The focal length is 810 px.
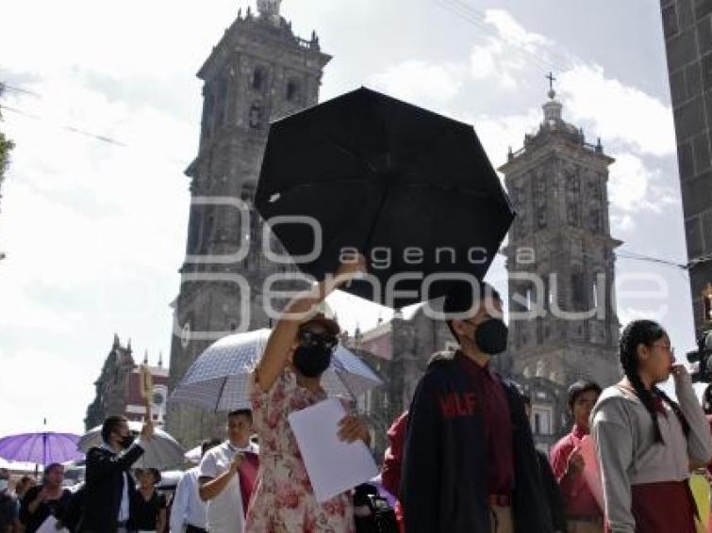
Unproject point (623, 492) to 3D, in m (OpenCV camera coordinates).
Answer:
(1.13, 0.96, 3.43)

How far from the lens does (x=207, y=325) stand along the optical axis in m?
30.5

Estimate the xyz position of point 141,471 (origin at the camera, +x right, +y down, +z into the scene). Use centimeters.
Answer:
(-215, 206, 821)

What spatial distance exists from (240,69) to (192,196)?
19.2 feet

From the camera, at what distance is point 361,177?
394 centimetres

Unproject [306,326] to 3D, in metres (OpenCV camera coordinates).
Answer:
(-0.20, 0.24, 3.32)

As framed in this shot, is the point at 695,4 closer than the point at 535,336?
Yes

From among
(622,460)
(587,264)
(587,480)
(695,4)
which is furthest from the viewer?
(587,264)

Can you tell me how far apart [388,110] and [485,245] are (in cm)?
86

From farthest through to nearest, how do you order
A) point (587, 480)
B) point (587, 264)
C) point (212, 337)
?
point (587, 264)
point (212, 337)
point (587, 480)

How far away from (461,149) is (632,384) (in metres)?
1.39

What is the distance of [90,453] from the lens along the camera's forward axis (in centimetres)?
584

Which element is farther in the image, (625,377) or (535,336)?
(535,336)

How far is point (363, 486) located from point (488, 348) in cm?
78

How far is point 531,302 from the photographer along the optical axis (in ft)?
142

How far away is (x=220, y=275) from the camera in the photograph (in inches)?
1251

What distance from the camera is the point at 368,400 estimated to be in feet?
115

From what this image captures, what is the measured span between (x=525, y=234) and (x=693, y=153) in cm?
3105

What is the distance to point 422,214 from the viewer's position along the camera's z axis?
402 centimetres

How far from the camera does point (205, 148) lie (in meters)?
35.7

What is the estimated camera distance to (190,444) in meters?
30.7

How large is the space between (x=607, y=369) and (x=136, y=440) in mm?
37309
